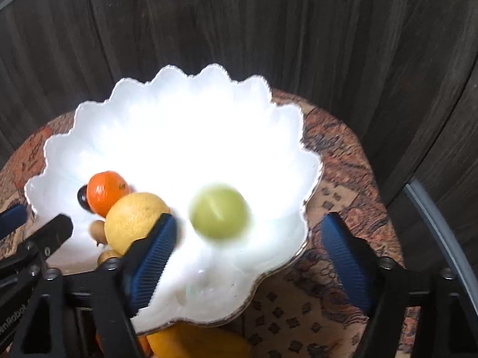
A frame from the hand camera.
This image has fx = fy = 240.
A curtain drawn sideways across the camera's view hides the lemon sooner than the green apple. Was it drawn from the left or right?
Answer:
left
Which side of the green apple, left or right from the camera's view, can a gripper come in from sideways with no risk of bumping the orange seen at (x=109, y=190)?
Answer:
right
